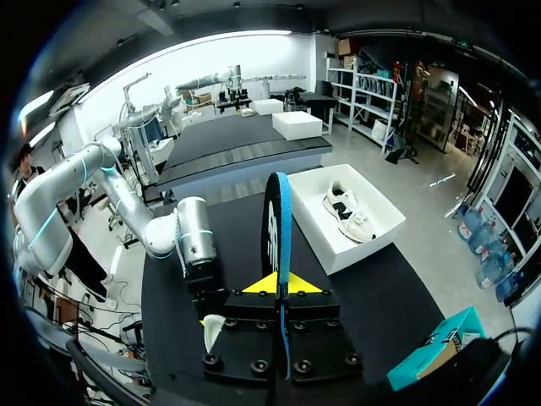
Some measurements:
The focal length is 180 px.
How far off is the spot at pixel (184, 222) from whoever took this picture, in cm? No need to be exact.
44 cm
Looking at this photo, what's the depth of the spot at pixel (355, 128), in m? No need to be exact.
3.77 m
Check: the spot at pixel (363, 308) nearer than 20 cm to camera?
no
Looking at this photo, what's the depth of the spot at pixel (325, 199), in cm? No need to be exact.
75 cm
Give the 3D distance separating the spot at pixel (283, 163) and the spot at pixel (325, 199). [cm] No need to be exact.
55 cm
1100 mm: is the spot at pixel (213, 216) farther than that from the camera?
no
